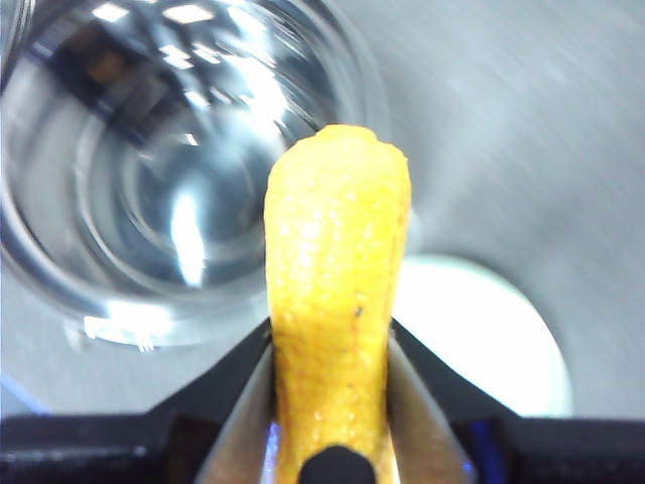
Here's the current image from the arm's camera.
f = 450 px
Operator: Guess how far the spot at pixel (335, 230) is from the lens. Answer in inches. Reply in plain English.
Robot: From the viewpoint of this photo, the spot at pixel (335, 230) is 4.0 inches away.
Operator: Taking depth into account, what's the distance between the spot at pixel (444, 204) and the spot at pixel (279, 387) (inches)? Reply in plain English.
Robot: Taking depth into account, the spot at pixel (444, 204) and the spot at pixel (279, 387) are 12.4 inches apart.
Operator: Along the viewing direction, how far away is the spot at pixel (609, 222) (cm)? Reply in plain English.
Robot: From the lens, the spot at pixel (609, 222) is about 39.5 centimetres away.
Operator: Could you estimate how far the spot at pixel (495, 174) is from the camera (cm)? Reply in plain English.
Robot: In camera coordinates, the spot at pixel (495, 174) has a depth of 40.0 centimetres.
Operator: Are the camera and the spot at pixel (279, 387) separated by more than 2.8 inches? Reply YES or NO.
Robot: YES
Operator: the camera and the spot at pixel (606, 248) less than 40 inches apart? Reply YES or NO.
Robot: YES
